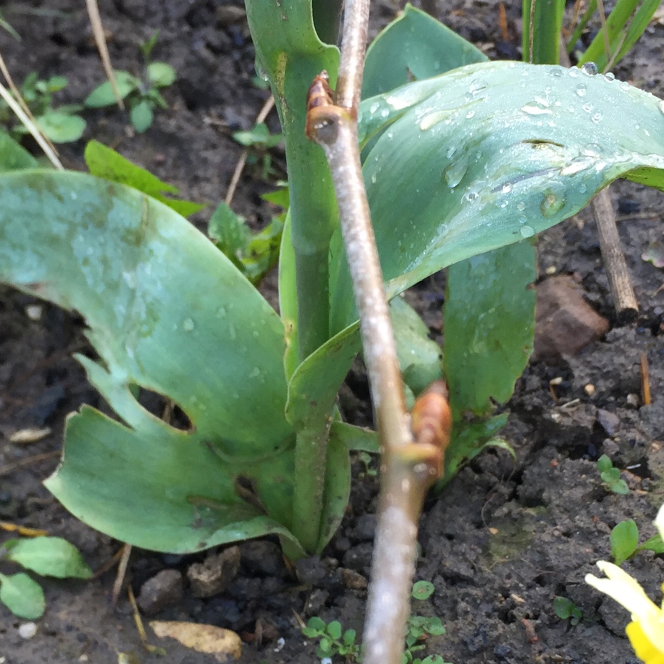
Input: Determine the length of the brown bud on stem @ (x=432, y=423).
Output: 0.019 metres.
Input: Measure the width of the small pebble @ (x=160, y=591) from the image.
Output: 0.014 metres.
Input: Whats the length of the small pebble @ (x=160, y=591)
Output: 0.021 metres.
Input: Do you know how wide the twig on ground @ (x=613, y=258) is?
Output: 0.009 metres.
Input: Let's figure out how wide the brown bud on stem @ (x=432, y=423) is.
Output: 0.008 metres.
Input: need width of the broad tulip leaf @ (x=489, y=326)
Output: 0.034 metres.
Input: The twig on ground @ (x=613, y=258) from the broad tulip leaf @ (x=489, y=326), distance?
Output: 0.092 metres.
